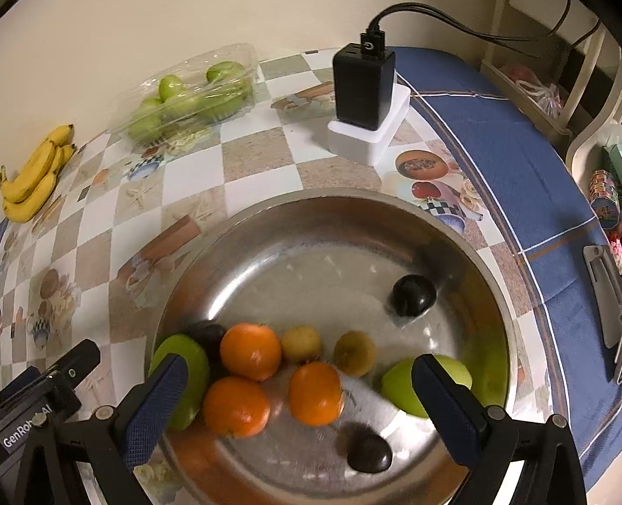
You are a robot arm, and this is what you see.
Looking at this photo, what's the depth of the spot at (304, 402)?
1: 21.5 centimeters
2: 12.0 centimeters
2
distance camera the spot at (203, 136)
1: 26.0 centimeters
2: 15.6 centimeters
1
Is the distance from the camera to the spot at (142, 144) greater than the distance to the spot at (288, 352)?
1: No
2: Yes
2
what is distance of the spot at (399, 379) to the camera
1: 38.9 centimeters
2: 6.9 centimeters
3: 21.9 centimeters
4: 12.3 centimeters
4
